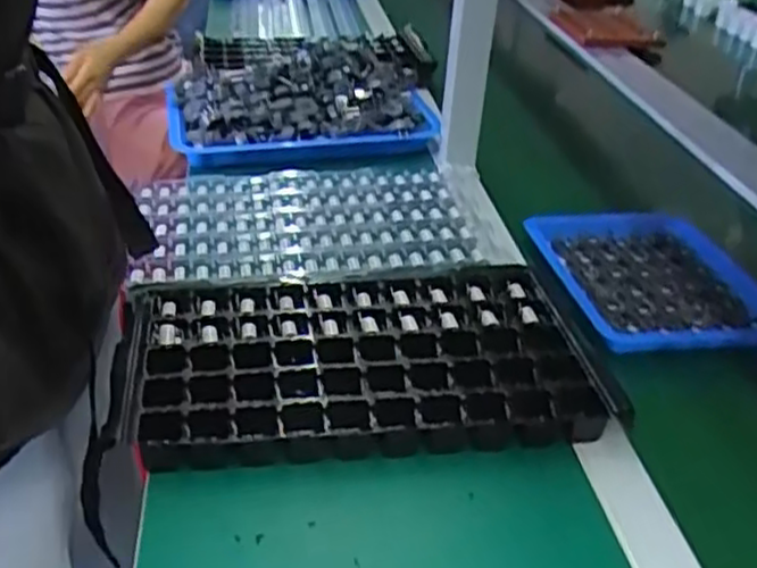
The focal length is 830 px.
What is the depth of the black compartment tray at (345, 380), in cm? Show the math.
Edges: (120, 419), (612, 383)
Actual span ~ 38.1 cm
Span in the image = sqrt((612 - 120)**2 + (419 - 383)**2) = 493 px
Distance = focal length * actual span / span in the image = 830 * 38.1 / 493 = 64.1 cm
